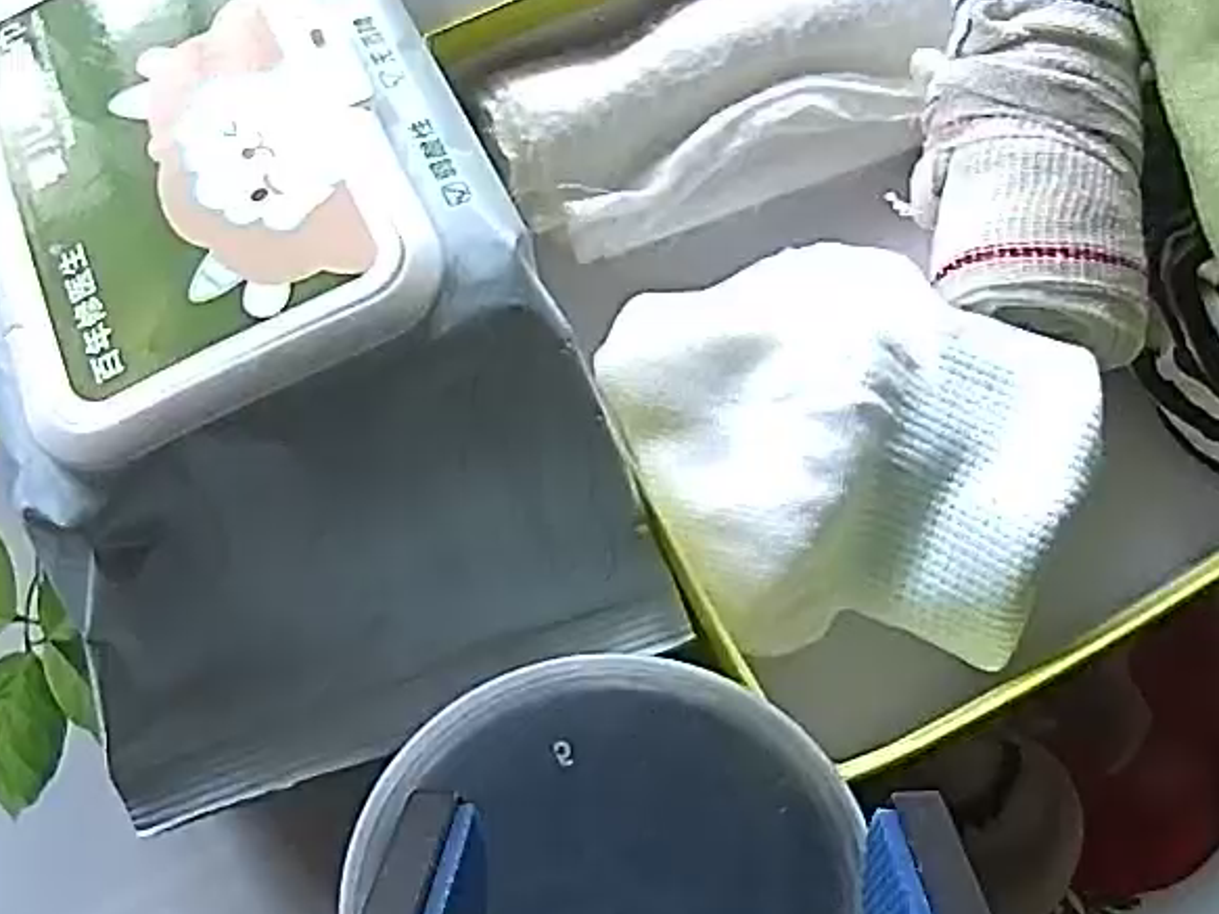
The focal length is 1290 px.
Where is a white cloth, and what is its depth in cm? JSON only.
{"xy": [839, 436], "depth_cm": 20.0}
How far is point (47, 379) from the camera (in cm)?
16.7
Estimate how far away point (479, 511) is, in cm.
19.1
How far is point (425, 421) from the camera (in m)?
0.183
